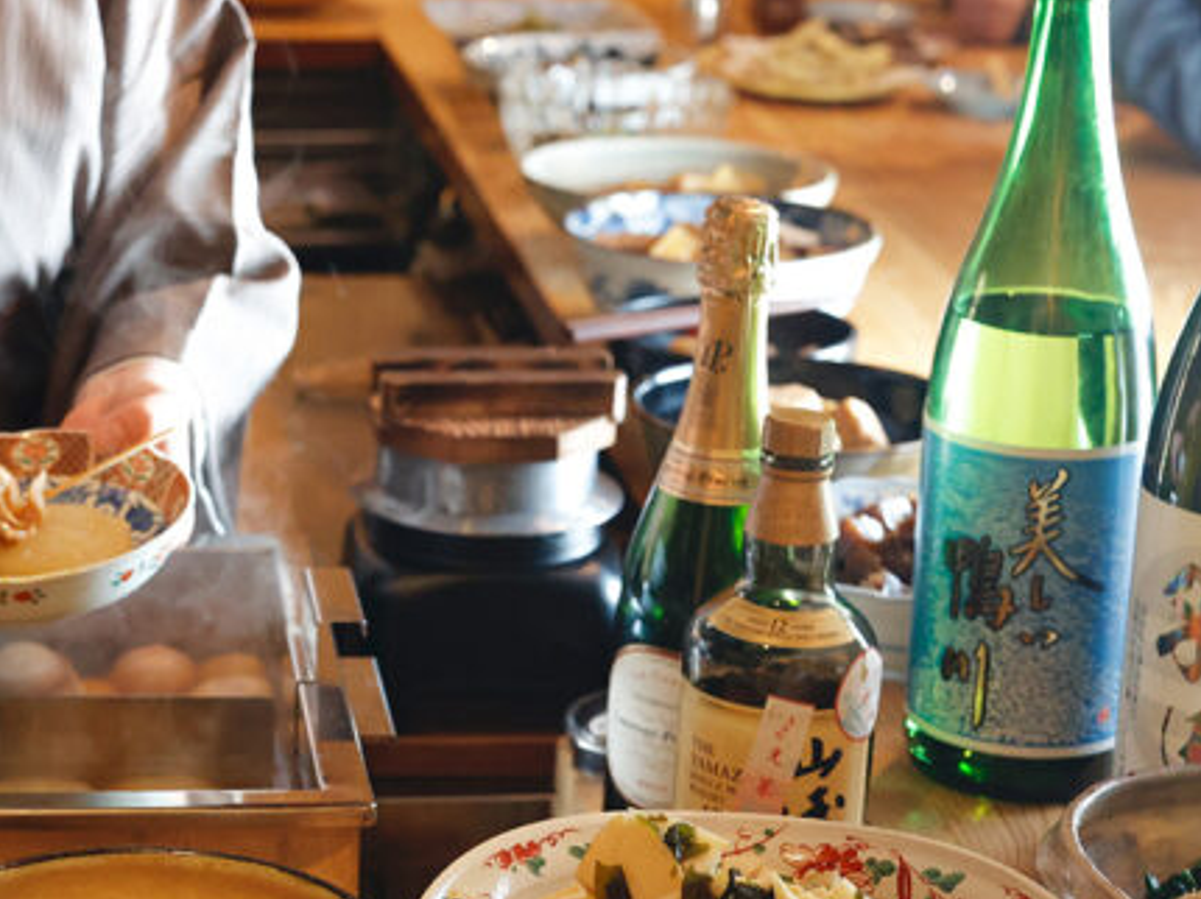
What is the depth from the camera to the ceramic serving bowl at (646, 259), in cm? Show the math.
Opposite edges: (561, 227), (880, 253)
Actual size across the line of sight ≈ 30.9 cm
Apparent size = √((880 - 561)² + (253 - 227)²) = 320 px
Focal length ≈ 2040 px
Depth = focal length · actual size / apparent size = 2040 · 30.9 / 320 = 197.0 cm
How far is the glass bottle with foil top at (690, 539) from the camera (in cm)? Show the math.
Opposite edges: (771, 205), (624, 808)
Actual size across the line of sight ≈ 33.1 cm
Apparent size = √((771 - 624)² + (808 - 205)²) = 621 px
Depth = focal length · actual size / apparent size = 2040 · 33.1 / 621 = 108.7 cm
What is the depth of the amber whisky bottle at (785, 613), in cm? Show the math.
Opposite edges: (806, 409), (770, 815)
Actual size across the line of sight ≈ 19.1 cm
Apparent size = √((806 - 770)² + (815 - 409)²) = 408 px
Depth = focal length · actual size / apparent size = 2040 · 19.1 / 408 = 95.5 cm
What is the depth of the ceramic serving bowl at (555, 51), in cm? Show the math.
Opposite edges: (464, 67), (657, 34)
Actual size across the line of sight ≈ 27.3 cm
Apparent size = √((657 - 464)² + (67 - 34)²) = 196 px
Depth = focal length · actual size / apparent size = 2040 · 27.3 / 196 = 284.1 cm
